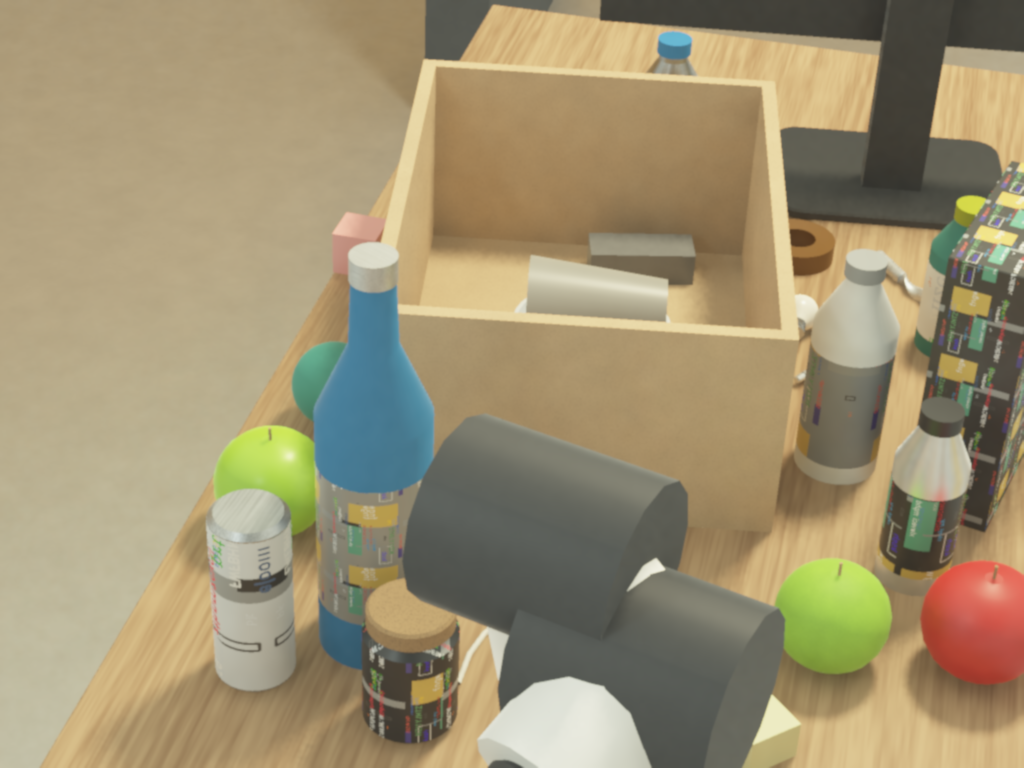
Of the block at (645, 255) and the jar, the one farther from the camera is the block.
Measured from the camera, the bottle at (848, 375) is 1.5 metres away.
